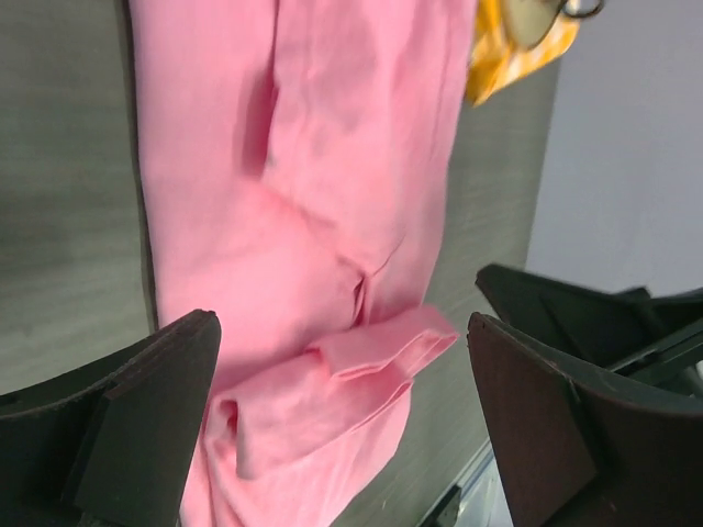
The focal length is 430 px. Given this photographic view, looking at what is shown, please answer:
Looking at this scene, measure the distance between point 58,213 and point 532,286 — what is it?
230mm

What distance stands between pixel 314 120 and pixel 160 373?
153mm

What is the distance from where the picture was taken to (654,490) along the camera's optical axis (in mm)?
62

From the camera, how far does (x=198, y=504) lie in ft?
0.764

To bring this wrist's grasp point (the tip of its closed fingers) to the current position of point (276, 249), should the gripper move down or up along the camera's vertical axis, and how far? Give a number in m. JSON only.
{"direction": "up", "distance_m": 0.027}

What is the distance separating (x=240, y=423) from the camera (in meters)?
0.215

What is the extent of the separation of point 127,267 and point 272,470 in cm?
12.6

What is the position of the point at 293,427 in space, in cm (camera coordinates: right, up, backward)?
(-3.1, -8.6, -22.9)

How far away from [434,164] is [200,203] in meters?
0.186

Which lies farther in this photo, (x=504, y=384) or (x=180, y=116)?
(x=180, y=116)

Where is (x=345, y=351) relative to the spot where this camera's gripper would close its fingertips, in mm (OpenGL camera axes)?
(-1, -35, -116)

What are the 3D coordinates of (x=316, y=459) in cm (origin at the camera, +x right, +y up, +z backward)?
(-2.4, -13.1, -29.1)

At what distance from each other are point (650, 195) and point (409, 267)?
43.8cm

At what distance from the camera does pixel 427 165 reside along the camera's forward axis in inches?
12.39

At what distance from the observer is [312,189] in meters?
0.227

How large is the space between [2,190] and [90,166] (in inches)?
1.14

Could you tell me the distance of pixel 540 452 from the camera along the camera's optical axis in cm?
9.3

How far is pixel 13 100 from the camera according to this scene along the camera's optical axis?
14.0 cm

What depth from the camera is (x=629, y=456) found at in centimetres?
6.4

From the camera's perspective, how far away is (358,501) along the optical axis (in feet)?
1.295

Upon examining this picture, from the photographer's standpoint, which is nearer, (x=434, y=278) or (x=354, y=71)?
(x=354, y=71)

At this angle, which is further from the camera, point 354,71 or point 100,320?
point 354,71

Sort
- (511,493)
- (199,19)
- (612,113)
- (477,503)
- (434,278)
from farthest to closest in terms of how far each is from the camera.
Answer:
(477,503) > (612,113) > (434,278) > (199,19) > (511,493)

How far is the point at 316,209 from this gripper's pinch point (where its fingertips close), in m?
0.099

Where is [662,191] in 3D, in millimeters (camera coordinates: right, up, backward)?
(412, 99, -566)

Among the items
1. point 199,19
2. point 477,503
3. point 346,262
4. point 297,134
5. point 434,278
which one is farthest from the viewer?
point 477,503

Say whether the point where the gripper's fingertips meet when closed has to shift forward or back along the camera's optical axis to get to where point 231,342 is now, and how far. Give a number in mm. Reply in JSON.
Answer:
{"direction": "forward", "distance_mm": 75}
